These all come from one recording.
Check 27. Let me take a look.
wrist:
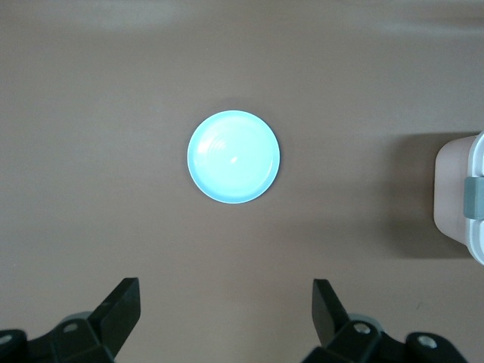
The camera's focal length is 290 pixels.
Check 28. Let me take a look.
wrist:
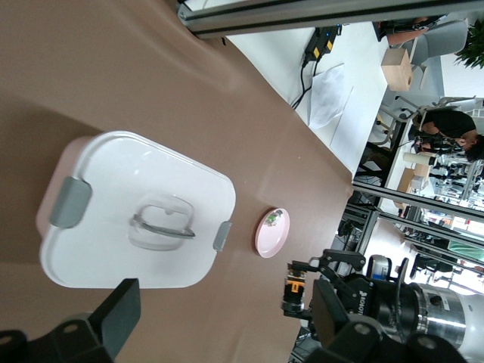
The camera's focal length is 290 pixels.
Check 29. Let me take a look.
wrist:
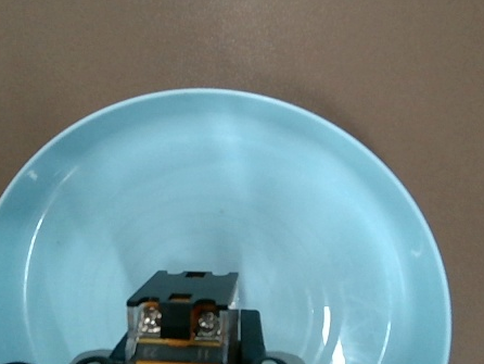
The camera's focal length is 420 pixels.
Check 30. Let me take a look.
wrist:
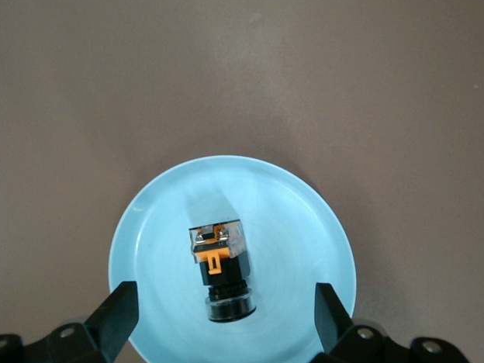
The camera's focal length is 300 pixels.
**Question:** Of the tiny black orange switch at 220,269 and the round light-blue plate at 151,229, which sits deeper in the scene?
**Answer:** The round light-blue plate is the more distant one.

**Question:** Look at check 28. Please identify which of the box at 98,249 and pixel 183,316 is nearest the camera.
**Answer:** The box at 98,249 sits closer.

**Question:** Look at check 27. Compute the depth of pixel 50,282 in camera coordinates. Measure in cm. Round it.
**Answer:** It's about 64 centimetres away.

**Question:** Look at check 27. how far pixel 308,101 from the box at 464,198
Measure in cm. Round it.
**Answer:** Looks like 32 centimetres.

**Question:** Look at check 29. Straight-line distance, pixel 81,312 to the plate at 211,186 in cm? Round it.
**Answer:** The distance is about 8 centimetres.

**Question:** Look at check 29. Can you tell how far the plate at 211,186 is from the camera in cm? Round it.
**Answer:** It's roughly 17 centimetres from the lens.

